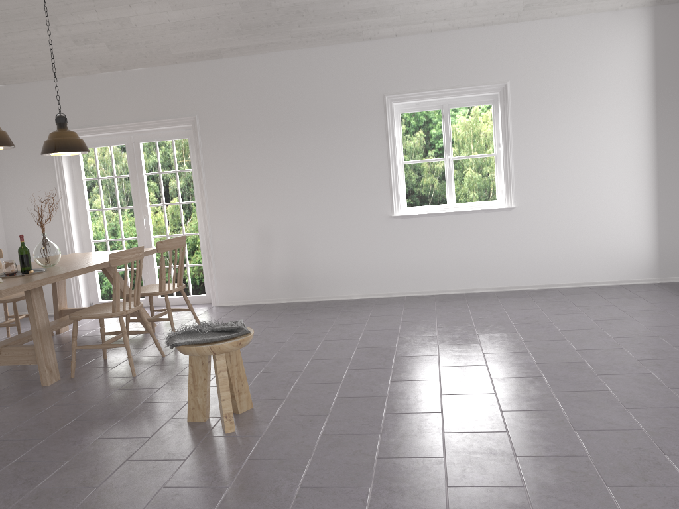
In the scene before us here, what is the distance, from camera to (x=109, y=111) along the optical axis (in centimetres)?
643

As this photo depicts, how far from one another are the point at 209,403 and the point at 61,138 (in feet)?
10.3

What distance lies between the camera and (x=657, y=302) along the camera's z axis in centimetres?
504

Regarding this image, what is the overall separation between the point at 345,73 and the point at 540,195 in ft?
7.59

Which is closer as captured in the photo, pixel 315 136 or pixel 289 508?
pixel 289 508

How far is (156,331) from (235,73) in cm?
277

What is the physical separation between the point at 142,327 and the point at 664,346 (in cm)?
450

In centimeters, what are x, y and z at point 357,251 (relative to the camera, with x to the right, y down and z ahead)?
(19, -3, 623)

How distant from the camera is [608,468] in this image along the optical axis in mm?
2398

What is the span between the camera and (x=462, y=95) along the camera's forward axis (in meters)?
5.90

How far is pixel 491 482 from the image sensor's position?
237 cm

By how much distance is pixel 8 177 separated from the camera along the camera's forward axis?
6.71m

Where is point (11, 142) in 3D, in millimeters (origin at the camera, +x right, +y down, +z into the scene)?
(-2441, -837, 4378)

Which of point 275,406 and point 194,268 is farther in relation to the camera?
point 194,268

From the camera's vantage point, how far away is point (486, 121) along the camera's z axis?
19.9ft

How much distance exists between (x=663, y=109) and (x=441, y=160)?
213 cm

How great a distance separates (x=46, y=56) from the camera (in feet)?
20.3

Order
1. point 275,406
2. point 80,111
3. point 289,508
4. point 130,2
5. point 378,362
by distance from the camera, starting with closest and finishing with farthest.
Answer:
point 289,508
point 275,406
point 378,362
point 130,2
point 80,111

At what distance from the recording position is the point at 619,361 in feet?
12.0

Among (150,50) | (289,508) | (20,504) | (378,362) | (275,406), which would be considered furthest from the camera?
(150,50)

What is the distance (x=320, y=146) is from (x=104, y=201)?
2662 millimetres

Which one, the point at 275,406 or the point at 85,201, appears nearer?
the point at 275,406

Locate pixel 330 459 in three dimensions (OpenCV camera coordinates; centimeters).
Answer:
(-4, 93, 268)
